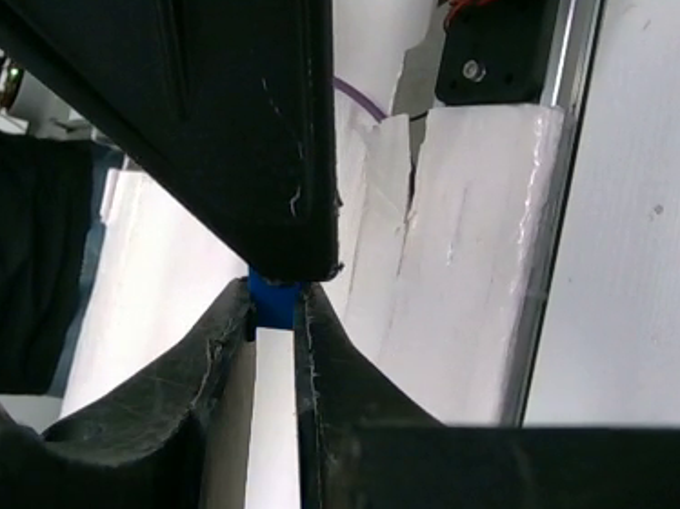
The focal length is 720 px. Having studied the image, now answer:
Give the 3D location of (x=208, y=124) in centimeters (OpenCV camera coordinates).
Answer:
(-2.0, -2.0, 10.5)

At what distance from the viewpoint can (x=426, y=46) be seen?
0.460 m

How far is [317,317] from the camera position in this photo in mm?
118

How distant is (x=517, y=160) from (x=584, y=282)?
0.073 metres

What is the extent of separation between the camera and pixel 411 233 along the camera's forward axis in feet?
1.380

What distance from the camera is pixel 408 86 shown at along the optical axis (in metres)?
0.466

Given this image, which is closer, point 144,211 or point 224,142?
point 224,142

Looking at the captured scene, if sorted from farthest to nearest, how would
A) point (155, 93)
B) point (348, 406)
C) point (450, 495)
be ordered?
point (155, 93) > point (348, 406) > point (450, 495)

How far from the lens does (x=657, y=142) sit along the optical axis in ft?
1.043

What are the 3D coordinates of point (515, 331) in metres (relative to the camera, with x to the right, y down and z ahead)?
(0.085, 0.037, 0.354)

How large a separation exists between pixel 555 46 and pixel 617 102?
46mm

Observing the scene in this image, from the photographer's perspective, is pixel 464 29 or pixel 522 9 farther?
pixel 464 29

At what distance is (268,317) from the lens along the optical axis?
134 mm

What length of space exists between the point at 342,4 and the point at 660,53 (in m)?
0.282

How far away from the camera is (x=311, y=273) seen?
4.62 inches

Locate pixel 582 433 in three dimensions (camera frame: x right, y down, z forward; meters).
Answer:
(0.011, 0.008, 0.035)

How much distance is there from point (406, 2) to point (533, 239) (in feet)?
0.710

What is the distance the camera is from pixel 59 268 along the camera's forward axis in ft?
3.077

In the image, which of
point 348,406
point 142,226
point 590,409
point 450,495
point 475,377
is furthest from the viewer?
point 142,226

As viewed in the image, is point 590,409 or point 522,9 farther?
point 522,9

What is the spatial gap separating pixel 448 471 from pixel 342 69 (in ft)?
1.695

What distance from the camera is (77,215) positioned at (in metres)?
0.946

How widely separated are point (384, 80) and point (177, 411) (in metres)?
0.431
